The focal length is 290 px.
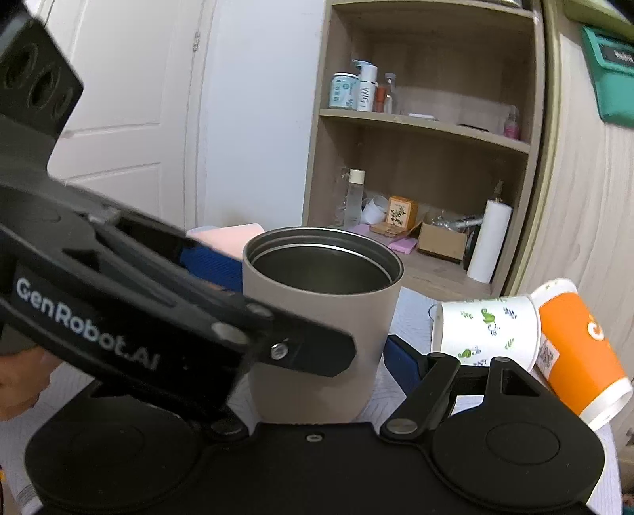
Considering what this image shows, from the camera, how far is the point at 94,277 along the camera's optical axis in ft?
0.13

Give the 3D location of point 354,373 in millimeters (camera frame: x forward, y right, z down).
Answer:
(114, 17, 40)

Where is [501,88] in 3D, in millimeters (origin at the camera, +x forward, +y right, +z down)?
(560, 513, -506)

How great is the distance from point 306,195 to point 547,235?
53.6 centimetres

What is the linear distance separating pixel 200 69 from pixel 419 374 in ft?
5.06

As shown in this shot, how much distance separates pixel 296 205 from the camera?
1.15 m

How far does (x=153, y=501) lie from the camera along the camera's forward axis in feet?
0.11

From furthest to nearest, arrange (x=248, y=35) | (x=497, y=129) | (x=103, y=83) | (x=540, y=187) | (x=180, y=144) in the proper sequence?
(x=180, y=144), (x=248, y=35), (x=103, y=83), (x=497, y=129), (x=540, y=187)

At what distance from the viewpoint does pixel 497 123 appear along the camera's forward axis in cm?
60.7

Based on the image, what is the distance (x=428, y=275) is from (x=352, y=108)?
1.348 ft

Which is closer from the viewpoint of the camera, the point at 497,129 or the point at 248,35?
the point at 497,129

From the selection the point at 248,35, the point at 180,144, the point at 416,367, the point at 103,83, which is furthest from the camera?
the point at 180,144

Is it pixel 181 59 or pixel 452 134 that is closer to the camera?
pixel 452 134

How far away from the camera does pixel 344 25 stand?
551 mm

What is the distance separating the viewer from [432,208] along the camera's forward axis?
796mm

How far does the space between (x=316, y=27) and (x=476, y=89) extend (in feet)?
2.12

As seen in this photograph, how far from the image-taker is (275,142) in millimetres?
1100

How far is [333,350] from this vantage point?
3.93 inches

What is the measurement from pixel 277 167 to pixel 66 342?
1.19 meters

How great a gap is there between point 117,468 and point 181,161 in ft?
4.81

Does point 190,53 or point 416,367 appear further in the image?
point 190,53

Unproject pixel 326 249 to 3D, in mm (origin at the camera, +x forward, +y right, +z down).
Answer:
(154, 7, -13)

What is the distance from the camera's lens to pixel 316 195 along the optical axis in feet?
2.35
